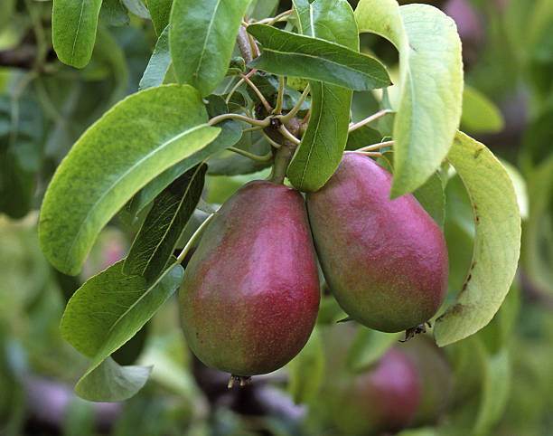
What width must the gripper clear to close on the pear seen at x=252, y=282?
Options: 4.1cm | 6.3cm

6.3cm

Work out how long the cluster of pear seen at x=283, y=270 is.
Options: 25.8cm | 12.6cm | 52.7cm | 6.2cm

12.6cm

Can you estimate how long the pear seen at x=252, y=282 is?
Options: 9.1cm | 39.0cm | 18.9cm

9.1cm

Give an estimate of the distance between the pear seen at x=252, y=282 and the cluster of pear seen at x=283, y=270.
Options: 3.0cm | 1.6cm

1.6cm

